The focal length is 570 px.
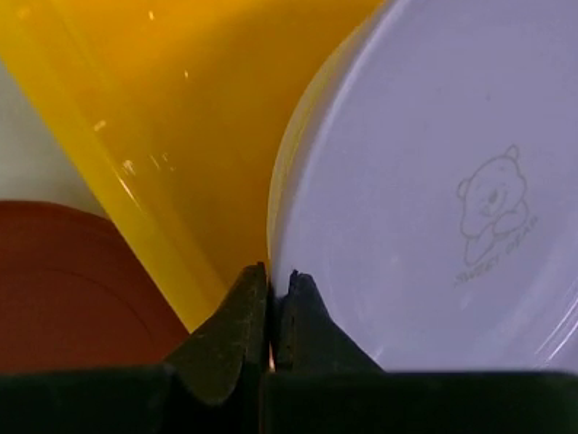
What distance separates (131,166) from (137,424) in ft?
0.586

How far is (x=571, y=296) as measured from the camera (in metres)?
0.218

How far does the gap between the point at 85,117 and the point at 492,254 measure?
145 millimetres

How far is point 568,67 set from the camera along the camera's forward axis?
0.585 ft

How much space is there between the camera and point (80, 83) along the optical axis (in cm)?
19.8

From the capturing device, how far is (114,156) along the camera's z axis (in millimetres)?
191

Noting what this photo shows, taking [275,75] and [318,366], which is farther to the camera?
[275,75]

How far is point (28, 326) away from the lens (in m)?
0.253

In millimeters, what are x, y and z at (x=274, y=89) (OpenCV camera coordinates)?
(-6, -55, 245)

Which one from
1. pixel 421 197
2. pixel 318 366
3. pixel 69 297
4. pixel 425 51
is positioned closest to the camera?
pixel 318 366

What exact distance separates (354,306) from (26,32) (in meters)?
0.130

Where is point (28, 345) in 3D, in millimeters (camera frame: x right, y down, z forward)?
(-114, 57, 255)

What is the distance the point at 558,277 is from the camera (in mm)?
215

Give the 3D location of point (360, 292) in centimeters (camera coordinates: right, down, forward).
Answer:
(2.1, 2.2, 16.9)

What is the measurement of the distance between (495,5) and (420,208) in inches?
2.43

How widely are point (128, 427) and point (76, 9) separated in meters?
0.226

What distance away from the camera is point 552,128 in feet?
0.618

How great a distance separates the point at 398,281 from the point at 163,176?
116 millimetres

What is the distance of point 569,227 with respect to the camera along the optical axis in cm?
21.0

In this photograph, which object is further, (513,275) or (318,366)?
(513,275)

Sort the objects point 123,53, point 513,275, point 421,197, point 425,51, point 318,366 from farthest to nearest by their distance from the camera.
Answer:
point 123,53, point 513,275, point 421,197, point 425,51, point 318,366

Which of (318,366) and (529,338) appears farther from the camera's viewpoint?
(529,338)

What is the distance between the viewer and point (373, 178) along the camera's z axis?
0.159 m
